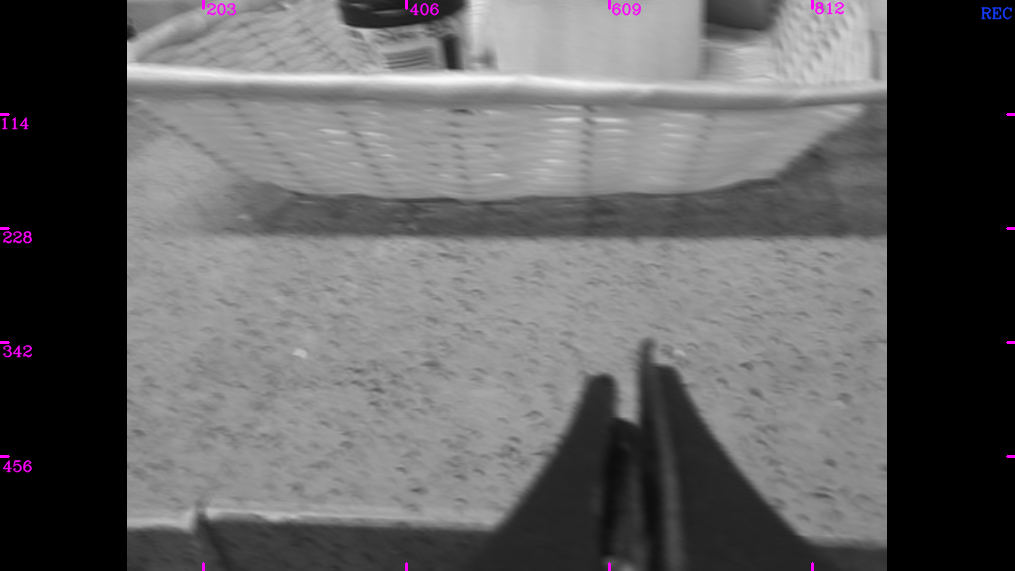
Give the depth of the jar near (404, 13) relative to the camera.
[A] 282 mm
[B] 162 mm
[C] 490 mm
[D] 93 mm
A

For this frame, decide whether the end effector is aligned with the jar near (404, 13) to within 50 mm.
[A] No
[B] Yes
A

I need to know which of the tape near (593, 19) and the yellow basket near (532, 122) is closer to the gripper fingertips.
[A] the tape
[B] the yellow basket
B

